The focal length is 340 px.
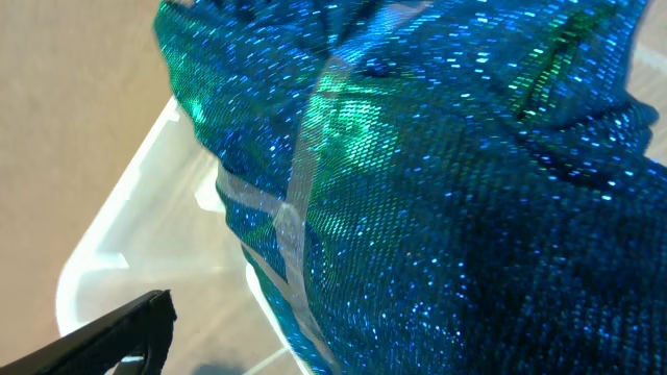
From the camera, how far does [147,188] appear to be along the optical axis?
36.7cm

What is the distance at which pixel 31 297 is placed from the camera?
15.47 inches

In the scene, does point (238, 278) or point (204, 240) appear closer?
point (238, 278)

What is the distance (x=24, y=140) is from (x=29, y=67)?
0.211 feet

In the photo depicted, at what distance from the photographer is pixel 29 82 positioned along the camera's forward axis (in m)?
0.23

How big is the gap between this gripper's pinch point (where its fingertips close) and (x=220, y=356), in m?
0.26

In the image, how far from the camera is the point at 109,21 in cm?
22.9

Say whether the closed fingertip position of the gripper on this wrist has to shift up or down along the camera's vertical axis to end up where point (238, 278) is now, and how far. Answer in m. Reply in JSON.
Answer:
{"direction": "down", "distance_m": 0.048}

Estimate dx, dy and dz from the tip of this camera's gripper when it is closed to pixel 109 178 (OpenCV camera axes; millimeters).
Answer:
(-215, -42, 233)

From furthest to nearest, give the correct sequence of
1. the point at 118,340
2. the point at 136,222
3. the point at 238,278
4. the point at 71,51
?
1. the point at 136,222
2. the point at 238,278
3. the point at 71,51
4. the point at 118,340

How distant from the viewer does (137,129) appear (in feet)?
1.00

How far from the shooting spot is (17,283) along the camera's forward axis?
0.36 m

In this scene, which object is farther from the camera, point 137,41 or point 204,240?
point 204,240

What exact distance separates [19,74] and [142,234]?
211 millimetres

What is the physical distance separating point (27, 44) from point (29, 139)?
8.0 centimetres

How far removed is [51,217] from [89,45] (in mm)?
187

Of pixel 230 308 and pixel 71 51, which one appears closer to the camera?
pixel 71 51

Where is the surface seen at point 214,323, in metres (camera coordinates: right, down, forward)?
(-0.108, 0.128, 0.314)

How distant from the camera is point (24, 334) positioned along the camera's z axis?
440 millimetres

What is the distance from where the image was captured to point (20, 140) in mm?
255

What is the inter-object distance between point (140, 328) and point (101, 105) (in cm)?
25.5

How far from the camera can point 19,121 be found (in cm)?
24.5

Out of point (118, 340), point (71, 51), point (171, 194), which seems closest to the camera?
point (118, 340)

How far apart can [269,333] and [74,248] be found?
0.26 m

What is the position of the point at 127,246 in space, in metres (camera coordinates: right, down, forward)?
(-0.241, 0.071, 0.398)

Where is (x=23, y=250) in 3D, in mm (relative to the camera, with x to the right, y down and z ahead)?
(-307, 64, 335)

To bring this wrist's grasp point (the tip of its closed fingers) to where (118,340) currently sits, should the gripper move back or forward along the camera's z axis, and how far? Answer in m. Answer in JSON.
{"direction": "back", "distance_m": 0.023}
